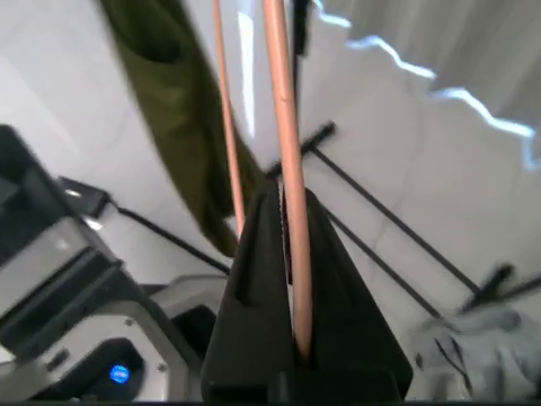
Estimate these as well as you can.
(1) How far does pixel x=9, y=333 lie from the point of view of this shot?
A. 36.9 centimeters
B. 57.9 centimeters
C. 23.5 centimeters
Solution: A.
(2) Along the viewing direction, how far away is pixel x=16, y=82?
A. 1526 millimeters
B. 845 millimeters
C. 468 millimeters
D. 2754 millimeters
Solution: A.
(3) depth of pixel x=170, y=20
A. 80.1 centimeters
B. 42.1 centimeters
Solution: B.
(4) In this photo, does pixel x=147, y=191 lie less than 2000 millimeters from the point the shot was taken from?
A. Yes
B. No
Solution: A.
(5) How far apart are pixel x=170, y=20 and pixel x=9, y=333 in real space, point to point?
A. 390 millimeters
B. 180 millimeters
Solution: A.
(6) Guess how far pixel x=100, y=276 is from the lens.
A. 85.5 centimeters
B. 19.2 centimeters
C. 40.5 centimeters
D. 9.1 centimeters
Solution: C.
